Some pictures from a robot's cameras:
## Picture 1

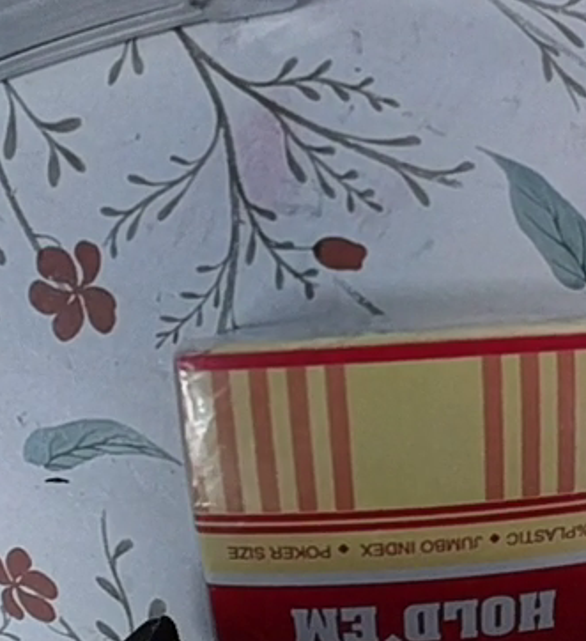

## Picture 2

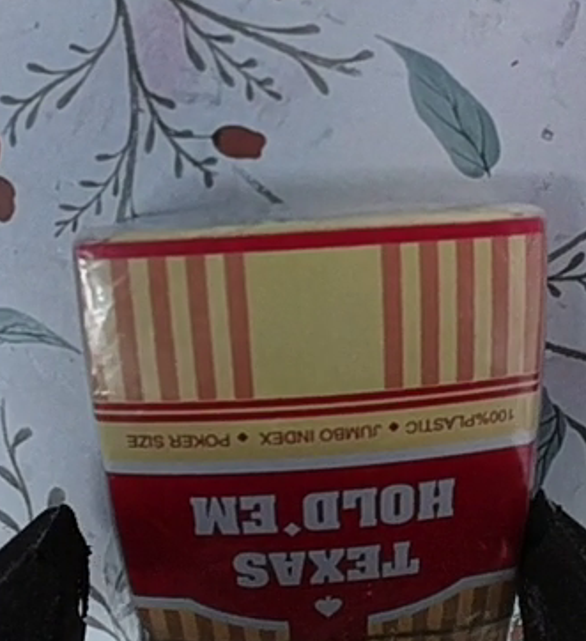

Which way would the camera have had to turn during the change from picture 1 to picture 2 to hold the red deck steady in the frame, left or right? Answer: left
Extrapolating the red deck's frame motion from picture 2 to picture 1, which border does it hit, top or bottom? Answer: bottom
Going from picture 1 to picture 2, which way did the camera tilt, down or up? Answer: down
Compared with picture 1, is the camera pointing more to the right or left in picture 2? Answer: right
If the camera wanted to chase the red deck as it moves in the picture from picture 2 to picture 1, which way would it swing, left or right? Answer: right
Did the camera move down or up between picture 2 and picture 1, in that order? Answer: up
